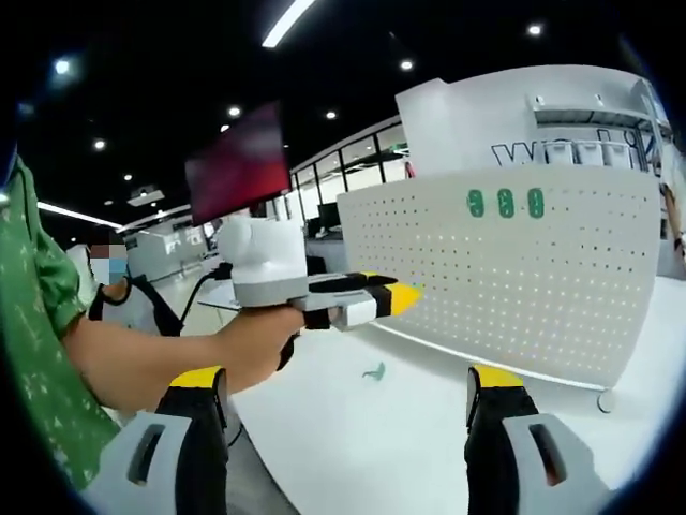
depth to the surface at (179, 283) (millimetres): 4892
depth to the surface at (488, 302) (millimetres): 345
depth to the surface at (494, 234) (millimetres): 306
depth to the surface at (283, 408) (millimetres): 369
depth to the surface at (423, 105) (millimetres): 2188
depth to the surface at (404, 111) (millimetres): 2406
